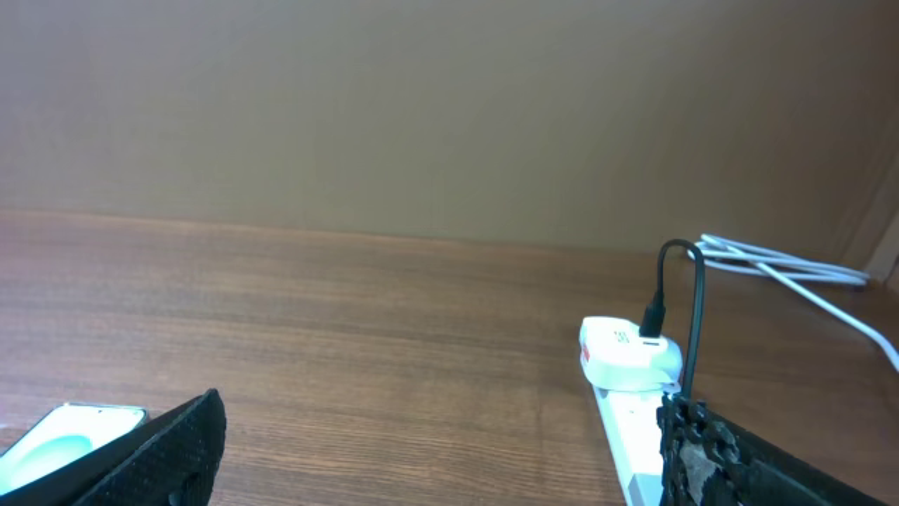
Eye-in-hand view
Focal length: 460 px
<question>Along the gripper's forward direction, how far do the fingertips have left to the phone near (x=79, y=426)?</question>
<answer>The phone near (x=79, y=426) is 6.2 inches ahead.</answer>
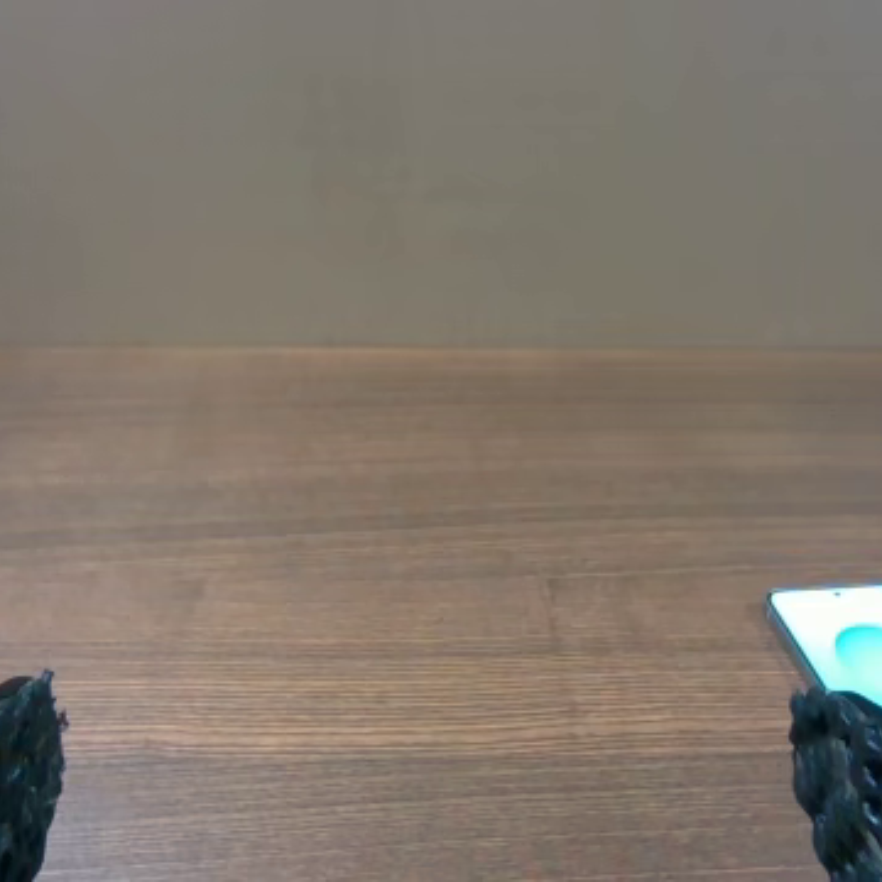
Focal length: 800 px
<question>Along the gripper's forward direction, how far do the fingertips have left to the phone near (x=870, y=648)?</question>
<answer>The phone near (x=870, y=648) is 7.7 inches ahead.</answer>
